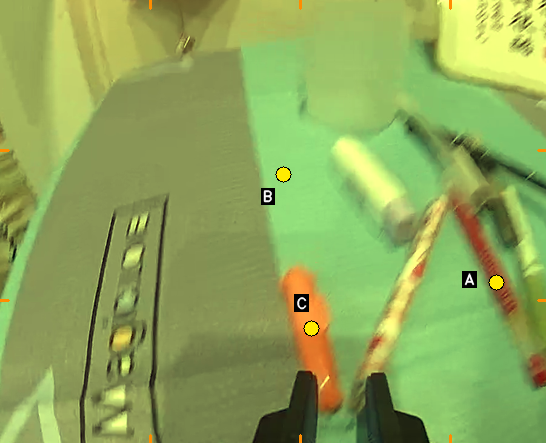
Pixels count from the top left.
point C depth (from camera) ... 142mm
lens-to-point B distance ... 242mm
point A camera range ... 154mm
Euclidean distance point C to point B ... 124mm
